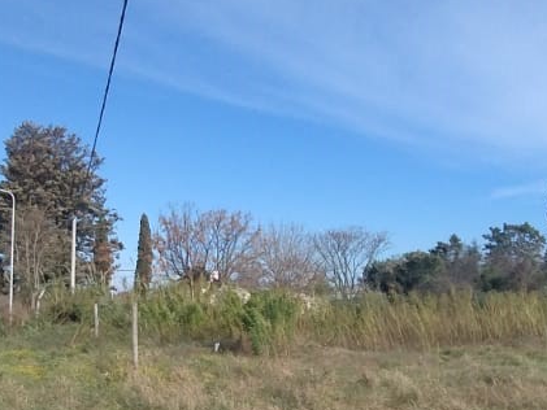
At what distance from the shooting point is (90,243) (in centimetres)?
4622

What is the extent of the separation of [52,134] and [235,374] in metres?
40.1

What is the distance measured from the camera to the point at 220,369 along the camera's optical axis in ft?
37.0

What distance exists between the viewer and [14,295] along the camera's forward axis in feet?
81.9

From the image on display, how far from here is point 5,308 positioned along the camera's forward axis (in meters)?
24.8

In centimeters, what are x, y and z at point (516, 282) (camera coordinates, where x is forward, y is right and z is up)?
(2395, 804, -270)

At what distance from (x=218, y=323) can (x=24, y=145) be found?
112 feet

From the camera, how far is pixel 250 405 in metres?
7.28

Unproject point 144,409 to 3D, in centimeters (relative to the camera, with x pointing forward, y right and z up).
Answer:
(755, -146, -231)

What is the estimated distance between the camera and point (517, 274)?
25.7 m

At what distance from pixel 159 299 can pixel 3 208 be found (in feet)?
92.5

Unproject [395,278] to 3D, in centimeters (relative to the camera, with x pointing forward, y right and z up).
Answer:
(3141, 531, -340)

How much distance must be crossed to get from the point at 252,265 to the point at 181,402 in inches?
1176

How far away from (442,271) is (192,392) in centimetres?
2171

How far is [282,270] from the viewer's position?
3795cm

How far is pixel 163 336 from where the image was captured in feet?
56.2

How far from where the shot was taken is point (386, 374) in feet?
31.0
